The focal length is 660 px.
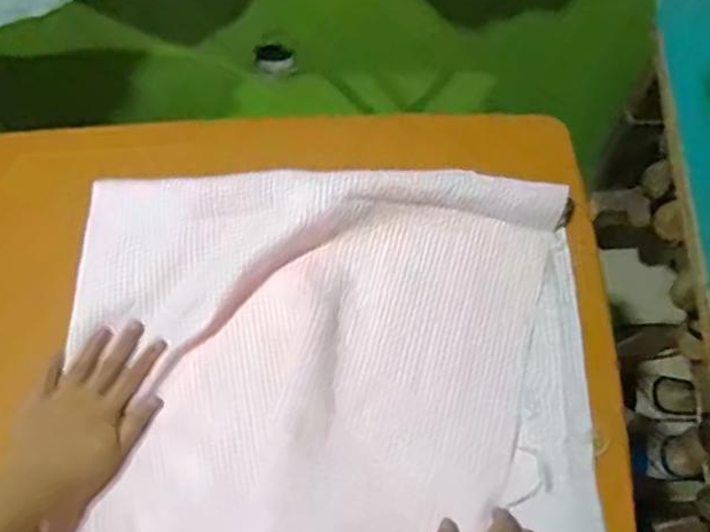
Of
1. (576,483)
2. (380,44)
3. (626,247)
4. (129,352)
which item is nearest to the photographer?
(576,483)

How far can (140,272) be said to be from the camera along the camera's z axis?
0.58 meters

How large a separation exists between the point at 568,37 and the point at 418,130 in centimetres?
37.9

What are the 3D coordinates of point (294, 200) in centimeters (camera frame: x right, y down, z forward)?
(-5.1, -5.4, 56.7)

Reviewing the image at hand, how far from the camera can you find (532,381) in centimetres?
53.1

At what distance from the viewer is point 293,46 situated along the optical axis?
1.00 metres

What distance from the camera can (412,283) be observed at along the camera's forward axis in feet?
1.88

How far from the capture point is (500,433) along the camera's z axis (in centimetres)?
51.4

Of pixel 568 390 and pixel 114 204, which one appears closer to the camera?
pixel 568 390

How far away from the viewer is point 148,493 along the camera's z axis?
50.5 cm

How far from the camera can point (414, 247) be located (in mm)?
582

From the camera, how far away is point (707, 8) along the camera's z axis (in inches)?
29.93

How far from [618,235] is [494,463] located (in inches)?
36.24

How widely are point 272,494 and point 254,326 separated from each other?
0.462ft

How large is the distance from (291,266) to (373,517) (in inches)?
8.60

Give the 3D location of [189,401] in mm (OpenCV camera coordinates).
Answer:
(-134, 112, 539)

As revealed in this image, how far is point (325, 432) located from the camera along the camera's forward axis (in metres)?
0.52

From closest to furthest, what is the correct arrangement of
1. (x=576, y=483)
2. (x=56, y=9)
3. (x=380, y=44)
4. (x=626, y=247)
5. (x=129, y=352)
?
(x=576, y=483)
(x=129, y=352)
(x=56, y=9)
(x=380, y=44)
(x=626, y=247)

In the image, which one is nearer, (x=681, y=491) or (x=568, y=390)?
(x=568, y=390)

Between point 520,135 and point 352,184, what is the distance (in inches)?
8.16

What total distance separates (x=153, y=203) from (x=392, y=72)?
21.45 inches

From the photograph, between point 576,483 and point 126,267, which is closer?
point 576,483

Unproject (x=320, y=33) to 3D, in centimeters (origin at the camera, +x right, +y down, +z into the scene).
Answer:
(-4.8, -32.8, 98.2)
